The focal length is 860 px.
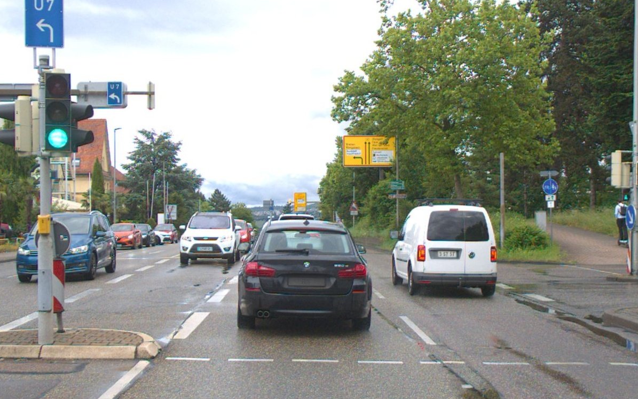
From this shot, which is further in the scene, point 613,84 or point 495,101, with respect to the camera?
point 613,84

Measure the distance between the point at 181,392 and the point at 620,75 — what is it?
42758mm

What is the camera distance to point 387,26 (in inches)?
1755

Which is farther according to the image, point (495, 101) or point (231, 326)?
point (495, 101)

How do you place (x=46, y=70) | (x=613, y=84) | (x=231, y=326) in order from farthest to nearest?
(x=613, y=84), (x=231, y=326), (x=46, y=70)

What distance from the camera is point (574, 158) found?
189 ft

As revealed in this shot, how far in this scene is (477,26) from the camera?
4086 cm

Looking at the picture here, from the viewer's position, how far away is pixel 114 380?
7921 mm

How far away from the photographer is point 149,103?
96.2 ft

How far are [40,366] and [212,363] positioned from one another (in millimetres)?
1736

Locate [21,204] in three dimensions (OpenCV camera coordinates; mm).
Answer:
(-18059, 305, 52054)

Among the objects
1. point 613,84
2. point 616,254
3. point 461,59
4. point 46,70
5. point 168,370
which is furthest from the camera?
point 613,84

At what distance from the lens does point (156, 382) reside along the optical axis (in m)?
7.95

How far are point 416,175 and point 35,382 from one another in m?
45.5

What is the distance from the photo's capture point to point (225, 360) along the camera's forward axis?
30.4ft

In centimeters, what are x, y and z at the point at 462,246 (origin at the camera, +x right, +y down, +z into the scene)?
(279, 87, 1674)

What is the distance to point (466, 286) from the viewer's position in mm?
17377

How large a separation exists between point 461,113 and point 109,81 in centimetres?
1717

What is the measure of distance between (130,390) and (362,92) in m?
37.4

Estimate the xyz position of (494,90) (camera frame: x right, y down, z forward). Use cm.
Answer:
(824, -487, 4053)

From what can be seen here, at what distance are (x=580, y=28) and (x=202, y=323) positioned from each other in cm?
5219

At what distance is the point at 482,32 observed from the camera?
41.8 meters

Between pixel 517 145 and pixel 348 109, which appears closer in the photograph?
pixel 517 145
